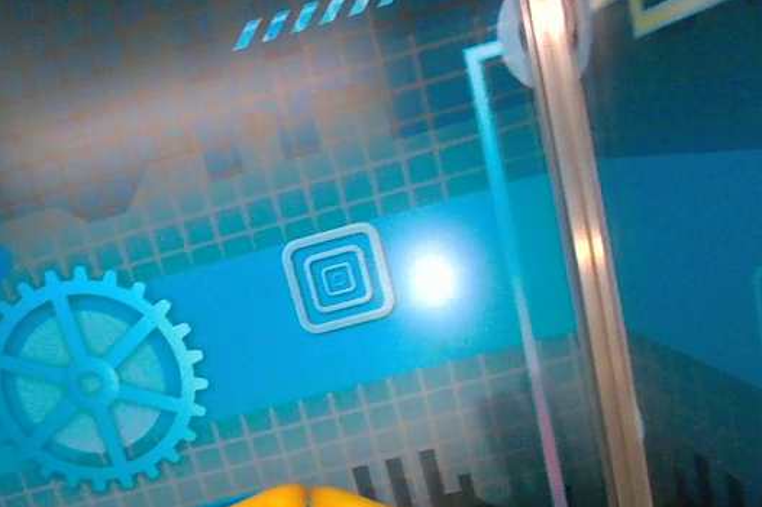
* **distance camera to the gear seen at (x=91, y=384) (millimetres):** 697
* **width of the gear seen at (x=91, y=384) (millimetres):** 256
